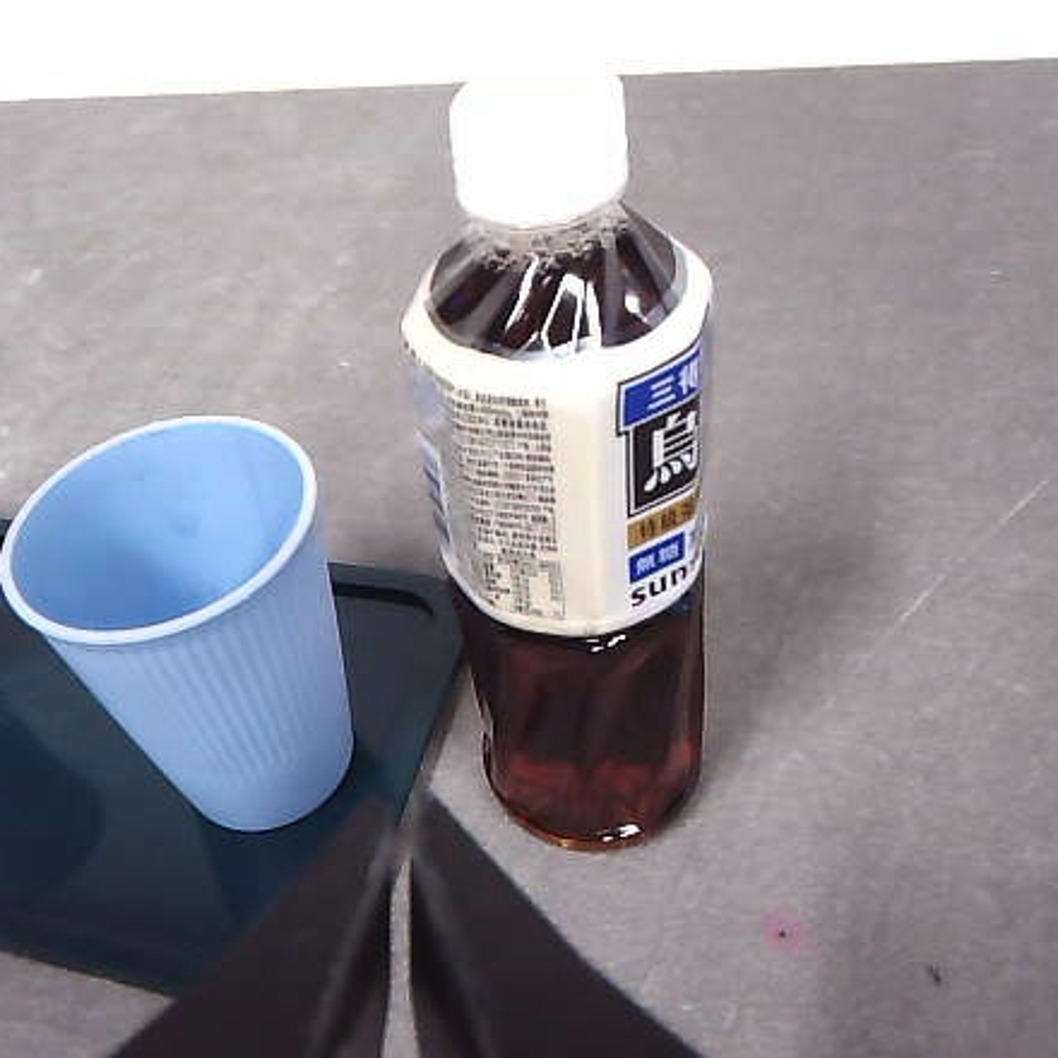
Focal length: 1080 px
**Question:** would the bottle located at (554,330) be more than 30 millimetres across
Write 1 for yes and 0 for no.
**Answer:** 1

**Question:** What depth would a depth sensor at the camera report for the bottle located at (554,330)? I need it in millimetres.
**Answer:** 194

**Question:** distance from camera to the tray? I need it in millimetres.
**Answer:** 347

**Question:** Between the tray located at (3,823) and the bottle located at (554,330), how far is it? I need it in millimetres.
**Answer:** 249

